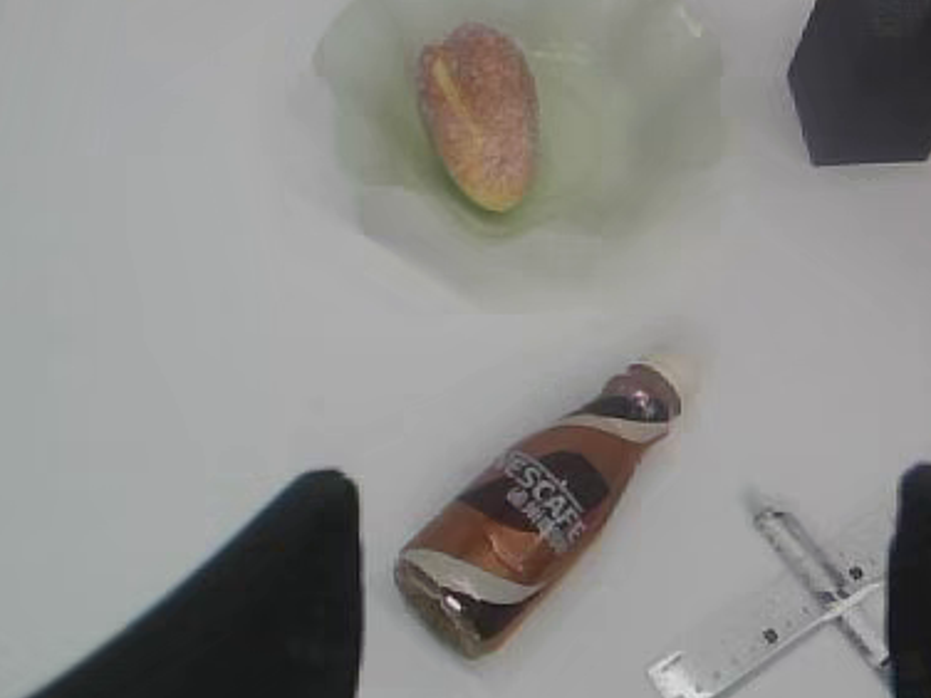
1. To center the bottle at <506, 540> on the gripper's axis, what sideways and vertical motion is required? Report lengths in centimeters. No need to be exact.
4 cm left, 22 cm down
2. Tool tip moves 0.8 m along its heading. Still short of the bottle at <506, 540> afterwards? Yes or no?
no
